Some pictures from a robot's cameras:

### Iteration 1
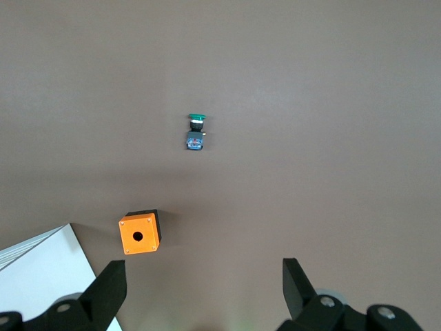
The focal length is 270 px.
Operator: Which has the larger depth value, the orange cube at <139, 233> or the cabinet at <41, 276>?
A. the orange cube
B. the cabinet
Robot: A
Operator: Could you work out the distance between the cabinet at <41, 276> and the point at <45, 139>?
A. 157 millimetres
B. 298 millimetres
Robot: B
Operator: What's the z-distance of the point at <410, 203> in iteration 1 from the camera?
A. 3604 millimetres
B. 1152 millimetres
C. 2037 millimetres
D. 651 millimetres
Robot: D
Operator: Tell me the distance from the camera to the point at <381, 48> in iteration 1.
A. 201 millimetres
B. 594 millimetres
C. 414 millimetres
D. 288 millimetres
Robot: B

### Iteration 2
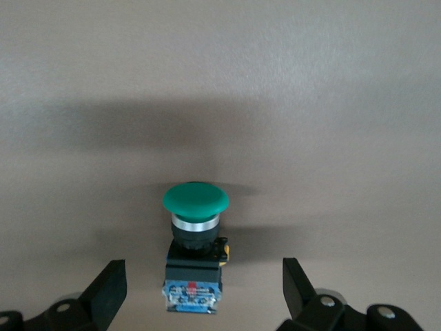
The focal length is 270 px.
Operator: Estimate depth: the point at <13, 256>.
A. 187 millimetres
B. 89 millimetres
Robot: A
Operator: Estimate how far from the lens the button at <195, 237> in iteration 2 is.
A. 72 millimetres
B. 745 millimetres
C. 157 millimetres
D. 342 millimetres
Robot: C
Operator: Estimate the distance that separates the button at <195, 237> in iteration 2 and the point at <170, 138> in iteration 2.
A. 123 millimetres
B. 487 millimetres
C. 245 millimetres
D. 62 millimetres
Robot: D
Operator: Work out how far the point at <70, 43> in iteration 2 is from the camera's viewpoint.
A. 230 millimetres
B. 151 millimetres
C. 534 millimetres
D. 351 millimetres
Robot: B
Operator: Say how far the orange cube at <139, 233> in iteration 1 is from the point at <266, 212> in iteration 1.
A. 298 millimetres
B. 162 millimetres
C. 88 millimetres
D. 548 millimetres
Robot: A
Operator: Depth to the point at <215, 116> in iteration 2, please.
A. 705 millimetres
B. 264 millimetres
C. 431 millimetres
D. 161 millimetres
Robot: D
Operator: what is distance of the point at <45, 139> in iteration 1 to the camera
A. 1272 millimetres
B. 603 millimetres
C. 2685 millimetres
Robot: B
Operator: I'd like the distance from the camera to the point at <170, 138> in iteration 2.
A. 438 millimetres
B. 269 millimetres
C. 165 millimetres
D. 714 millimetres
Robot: C
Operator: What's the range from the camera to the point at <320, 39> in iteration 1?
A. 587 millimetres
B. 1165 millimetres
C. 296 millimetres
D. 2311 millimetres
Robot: A
